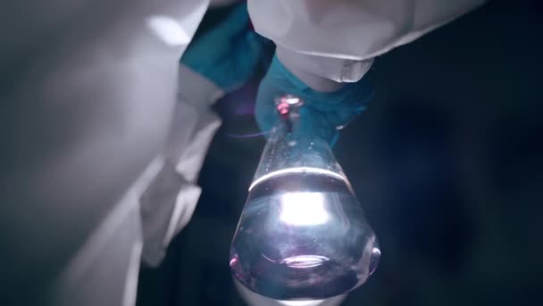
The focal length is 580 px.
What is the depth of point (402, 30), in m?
0.38
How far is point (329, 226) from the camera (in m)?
0.44
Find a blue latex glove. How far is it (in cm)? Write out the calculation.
Position in the image: (314, 103)
Edges: (257, 95), (363, 110)
Apparent size = sqrt((363 - 257)**2 + (110 - 95)**2) = 107 px
Actual size ~ 9.4 cm
Depth = focal length * actual size / apparent size = 580 * 9.4 / 107 = 51.0 cm
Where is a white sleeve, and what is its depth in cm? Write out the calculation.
Position in the image: (179, 165)
Edges: (152, 265), (204, 79)
Apparent size = sqrt((204 - 152)**2 + (265 - 79)**2) = 193 px
Actual size ~ 16.2 cm
Depth = focal length * actual size / apparent size = 580 * 16.2 / 193 = 48.7 cm
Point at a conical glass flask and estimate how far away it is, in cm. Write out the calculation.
Position in the image: (301, 221)
Edges: (287, 96), (310, 298)
Apparent size = sqrt((310 - 287)**2 + (298 - 96)**2) = 203 px
Actual size ~ 15.6 cm
Depth = focal length * actual size / apparent size = 580 * 15.6 / 203 = 44.6 cm
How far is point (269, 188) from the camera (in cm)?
45.9
